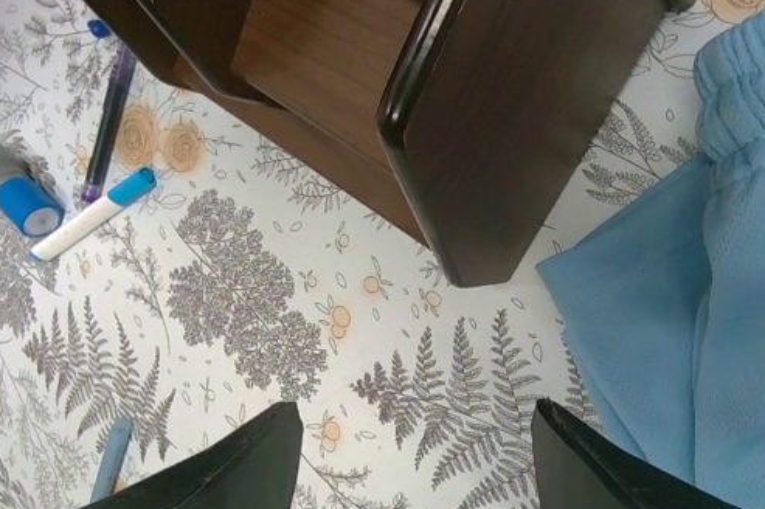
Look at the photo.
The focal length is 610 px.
To be level with the light blue cloth at pixel x=739, y=312, the gripper must still advance 4 cm.
With respect to the gripper tips, the lateral displacement of the light blue cloth at pixel x=739, y=312 is 10 cm right.
